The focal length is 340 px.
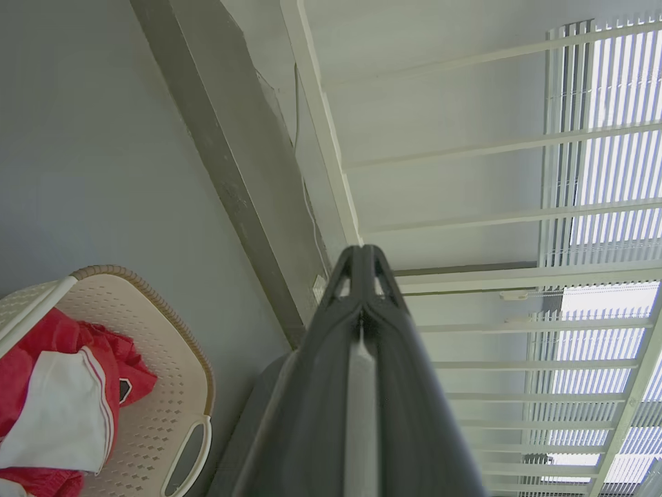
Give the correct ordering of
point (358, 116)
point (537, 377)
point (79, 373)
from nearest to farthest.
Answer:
point (79, 373)
point (358, 116)
point (537, 377)

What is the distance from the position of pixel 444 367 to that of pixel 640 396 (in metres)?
0.613

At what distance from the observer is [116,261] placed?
1.765 ft

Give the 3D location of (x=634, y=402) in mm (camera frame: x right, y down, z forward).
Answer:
(985, 504, 1017)

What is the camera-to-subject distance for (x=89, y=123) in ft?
1.674

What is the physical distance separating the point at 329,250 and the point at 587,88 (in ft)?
2.876

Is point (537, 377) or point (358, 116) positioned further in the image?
point (537, 377)

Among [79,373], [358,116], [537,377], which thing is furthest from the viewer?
[537,377]

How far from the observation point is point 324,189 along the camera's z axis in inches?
44.24

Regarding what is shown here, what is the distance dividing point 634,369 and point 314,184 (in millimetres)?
1178

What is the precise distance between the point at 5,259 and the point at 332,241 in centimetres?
91.1

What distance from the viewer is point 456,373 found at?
4.099ft

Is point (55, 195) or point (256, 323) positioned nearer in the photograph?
point (55, 195)

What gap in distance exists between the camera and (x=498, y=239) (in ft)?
3.325

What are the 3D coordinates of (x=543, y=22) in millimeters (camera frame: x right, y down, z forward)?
(492, -524, 718)

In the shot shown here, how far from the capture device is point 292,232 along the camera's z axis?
0.976 meters

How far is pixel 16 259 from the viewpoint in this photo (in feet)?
1.349

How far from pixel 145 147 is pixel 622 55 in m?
1.012

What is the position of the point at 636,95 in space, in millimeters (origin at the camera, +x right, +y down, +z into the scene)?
(683, -342, 681)

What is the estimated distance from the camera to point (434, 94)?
2.959 feet

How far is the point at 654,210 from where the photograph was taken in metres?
0.779

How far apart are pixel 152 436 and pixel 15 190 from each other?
14.39 inches
